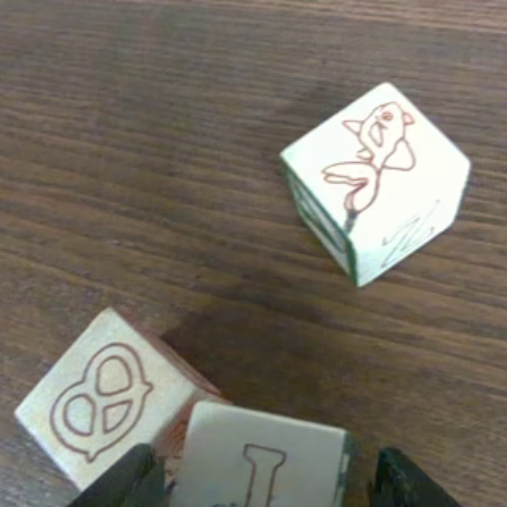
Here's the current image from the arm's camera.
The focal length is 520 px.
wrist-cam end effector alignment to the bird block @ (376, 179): right: 2.4 cm, up: 4.5 cm
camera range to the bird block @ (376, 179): 11.2 cm
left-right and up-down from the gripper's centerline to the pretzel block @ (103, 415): left: 3.3 cm, up: 0.3 cm
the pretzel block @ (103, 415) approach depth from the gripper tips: 1.3 cm
